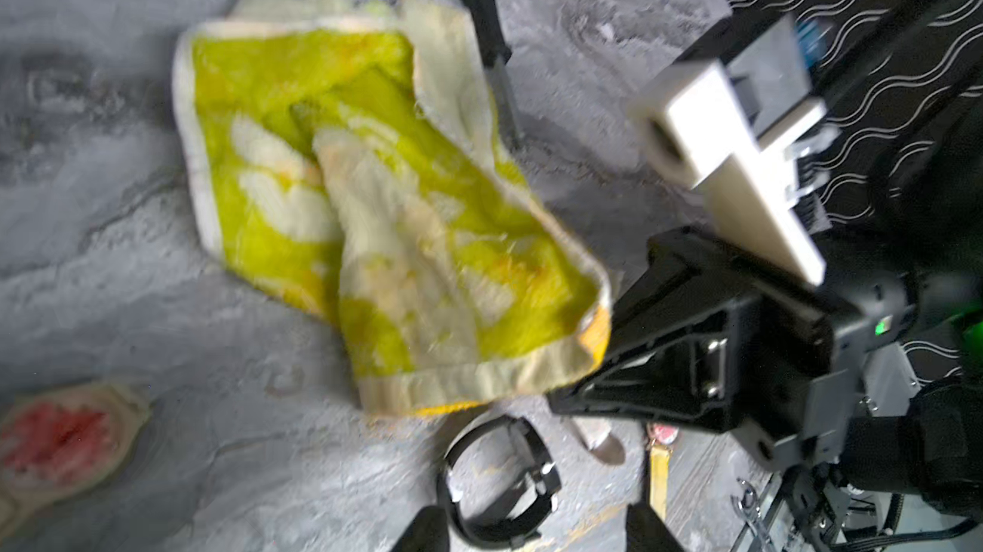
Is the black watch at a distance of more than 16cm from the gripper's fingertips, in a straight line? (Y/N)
N
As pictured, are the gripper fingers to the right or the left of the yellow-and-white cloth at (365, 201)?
Right
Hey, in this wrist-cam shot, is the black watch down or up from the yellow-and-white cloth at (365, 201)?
Down
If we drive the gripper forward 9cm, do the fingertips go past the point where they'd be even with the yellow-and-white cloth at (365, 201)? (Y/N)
N
